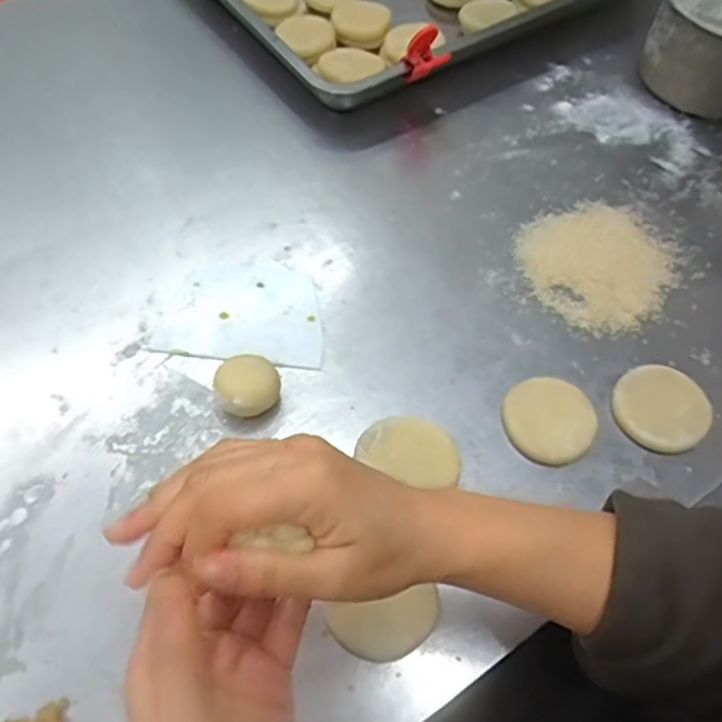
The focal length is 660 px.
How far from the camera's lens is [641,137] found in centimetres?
64.4

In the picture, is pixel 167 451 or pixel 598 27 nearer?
pixel 167 451

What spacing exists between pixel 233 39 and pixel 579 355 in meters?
0.48

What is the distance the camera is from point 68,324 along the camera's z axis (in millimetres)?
489

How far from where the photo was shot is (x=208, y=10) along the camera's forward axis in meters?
0.70

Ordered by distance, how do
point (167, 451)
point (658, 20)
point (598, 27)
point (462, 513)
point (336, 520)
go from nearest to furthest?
point (336, 520) → point (462, 513) → point (167, 451) → point (658, 20) → point (598, 27)

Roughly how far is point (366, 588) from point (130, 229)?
0.39 m

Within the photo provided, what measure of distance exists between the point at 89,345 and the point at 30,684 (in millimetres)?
224

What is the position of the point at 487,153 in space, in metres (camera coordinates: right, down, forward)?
(0.119, -0.195, 0.619)

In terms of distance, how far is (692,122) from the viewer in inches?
25.98

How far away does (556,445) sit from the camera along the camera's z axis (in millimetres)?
450

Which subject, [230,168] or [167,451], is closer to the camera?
[167,451]

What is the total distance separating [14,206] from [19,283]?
8.4cm

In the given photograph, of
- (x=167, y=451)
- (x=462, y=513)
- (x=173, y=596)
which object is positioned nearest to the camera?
(x=173, y=596)

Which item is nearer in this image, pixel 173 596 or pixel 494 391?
pixel 173 596

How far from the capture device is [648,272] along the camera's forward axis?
549 mm

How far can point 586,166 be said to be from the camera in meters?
0.61

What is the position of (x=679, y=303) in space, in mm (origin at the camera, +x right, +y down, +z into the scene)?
(259, -47, 536)

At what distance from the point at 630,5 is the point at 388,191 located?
463mm

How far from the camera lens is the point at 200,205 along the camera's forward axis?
560mm

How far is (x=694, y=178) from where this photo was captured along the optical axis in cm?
62.0

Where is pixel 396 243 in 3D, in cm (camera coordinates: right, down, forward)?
(3.0, -9.8, 55.0)

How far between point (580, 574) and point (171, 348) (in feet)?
1.04
